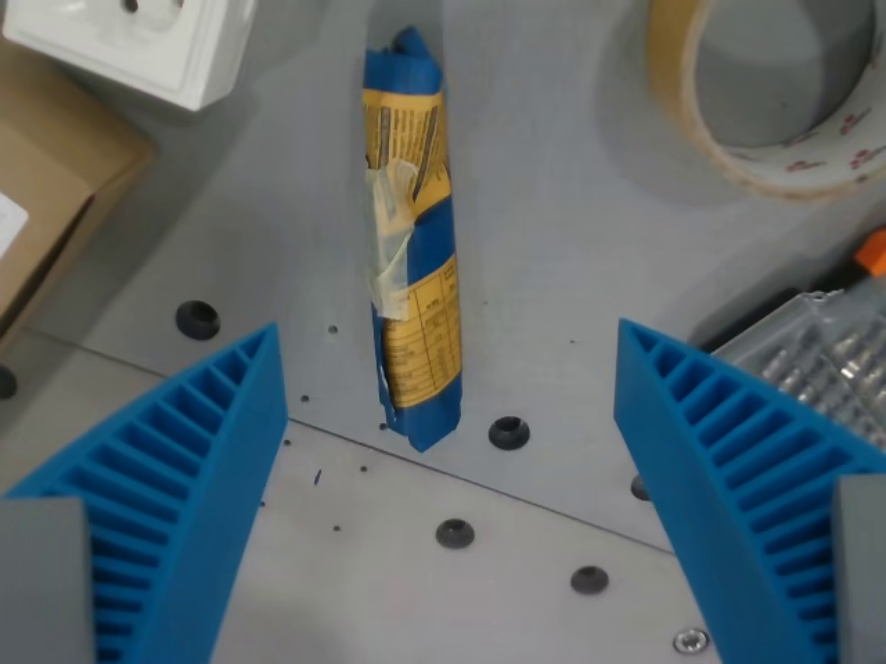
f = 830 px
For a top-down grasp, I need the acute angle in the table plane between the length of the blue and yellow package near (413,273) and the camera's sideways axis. 88 deg
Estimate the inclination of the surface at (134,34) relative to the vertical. 46 deg
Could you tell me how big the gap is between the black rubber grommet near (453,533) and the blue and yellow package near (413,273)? 0.067m
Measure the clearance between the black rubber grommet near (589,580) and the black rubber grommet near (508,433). 0.075m
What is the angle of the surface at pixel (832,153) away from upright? 0 deg
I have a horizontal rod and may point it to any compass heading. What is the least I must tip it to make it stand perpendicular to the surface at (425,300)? 44 deg
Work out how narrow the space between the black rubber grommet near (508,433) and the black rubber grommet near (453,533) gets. 0.043m
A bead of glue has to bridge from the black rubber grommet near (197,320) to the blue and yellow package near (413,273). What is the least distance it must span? 0.071m
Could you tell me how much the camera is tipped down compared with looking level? 65 deg
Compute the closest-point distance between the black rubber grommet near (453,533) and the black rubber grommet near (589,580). 0.052m
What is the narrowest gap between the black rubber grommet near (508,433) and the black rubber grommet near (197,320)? 0.123m
